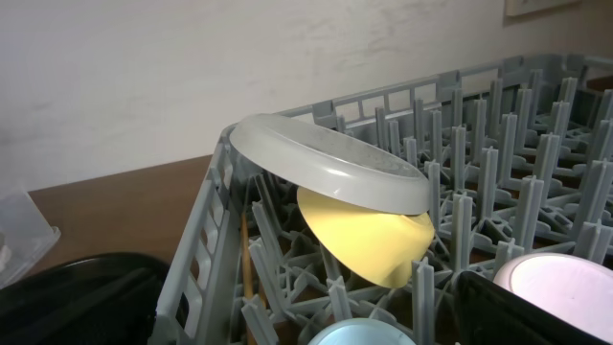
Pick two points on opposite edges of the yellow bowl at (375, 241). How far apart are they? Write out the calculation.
Actual span ≈ 8.4 cm
Opposite edges: (312, 230), (424, 253)
Apparent span = sqrt((424 - 312)^2 + (253 - 230)^2) = 114 px
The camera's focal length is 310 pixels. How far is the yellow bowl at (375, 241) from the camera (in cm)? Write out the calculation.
Depth = focal length * actual span / apparent span = 310 * 8.4 / 114 = 22.8 cm
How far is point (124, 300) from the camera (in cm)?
7.8
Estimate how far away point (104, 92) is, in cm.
58.9
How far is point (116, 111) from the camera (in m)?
0.609
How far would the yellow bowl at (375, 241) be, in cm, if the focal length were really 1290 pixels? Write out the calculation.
Depth = focal length * actual span / apparent span = 1290 * 8.4 / 114 = 95.1 cm
